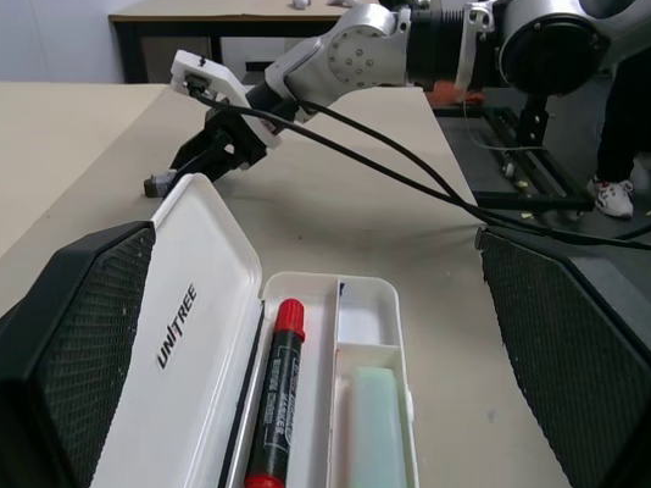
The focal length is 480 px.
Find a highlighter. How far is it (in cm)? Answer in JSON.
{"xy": [380, 434], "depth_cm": 23.3}
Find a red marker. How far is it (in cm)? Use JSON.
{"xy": [278, 393], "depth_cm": 24.5}
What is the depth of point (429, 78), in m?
0.368
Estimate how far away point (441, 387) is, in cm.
25.8
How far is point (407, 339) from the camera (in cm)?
28.8
